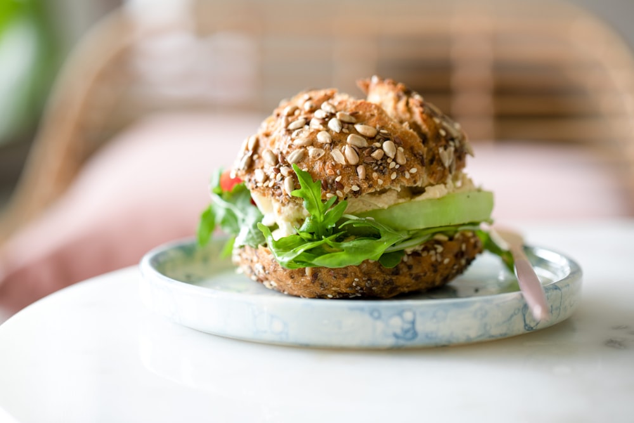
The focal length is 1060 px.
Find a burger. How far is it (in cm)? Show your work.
Position in the image: (352, 198)
Edges: (203, 213), (489, 193)
Size in the image = √((489 − 203)² + (213 − 193)²) = 287 px
Physical size ≈ 13.3 cm
Depth = focal length × physical size ÷ size in the image = 1060 × 13.3 ÷ 287 = 49.1 cm
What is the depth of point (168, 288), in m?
0.466
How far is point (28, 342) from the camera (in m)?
0.464
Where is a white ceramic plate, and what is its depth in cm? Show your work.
Position in the image: (352, 322)
Edges: (143, 300), (574, 306)
Size in the image = √((574 − 143)² + (306 − 300)²) = 431 px
Physical size ≈ 18.1 cm
Depth = focal length × physical size ÷ size in the image = 1060 × 18.1 ÷ 431 = 44.5 cm
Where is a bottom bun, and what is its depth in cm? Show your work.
Position in the image: (368, 273)
Edges: (248, 276), (480, 252)
Size in the image = √((480 − 248)² + (276 − 252)²) = 233 px
Physical size ≈ 10.8 cm
Depth = focal length × physical size ÷ size in the image = 1060 × 10.8 ÷ 233 = 49.1 cm
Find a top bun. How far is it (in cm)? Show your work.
Position in the image: (351, 146)
Edges: (235, 163), (463, 133)
Size in the image = √((463 − 235)² + (163 − 133)²) = 230 px
Physical size ≈ 10.7 cm
Depth = focal length × physical size ÷ size in the image = 1060 × 10.7 ÷ 230 = 49.3 cm
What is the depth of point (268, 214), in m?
0.505
